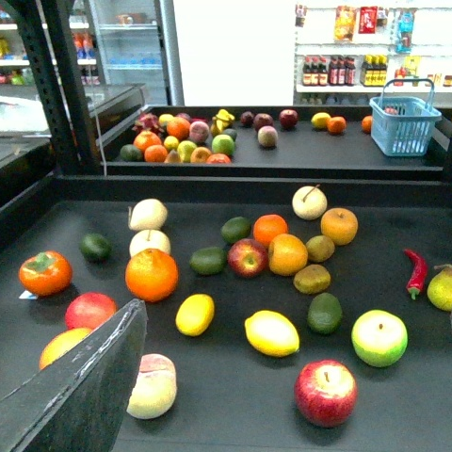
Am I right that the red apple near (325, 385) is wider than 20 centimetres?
nope

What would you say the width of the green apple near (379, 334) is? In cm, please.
8.4

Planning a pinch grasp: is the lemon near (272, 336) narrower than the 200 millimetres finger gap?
yep

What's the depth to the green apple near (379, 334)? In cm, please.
57.4

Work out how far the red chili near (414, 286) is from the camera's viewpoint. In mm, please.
723

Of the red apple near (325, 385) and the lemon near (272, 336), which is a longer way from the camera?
lemon

